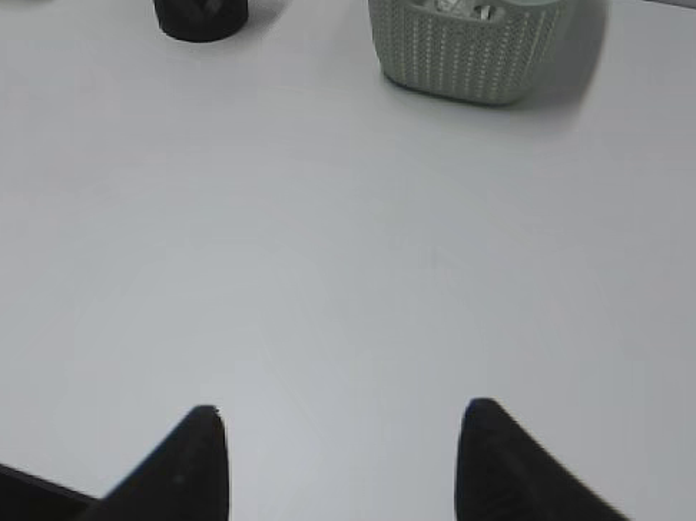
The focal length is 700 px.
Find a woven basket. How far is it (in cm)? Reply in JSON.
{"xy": [471, 59], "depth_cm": 49.3}
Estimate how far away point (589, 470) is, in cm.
35.6
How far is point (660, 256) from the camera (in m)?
0.442
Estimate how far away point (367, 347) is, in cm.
40.0
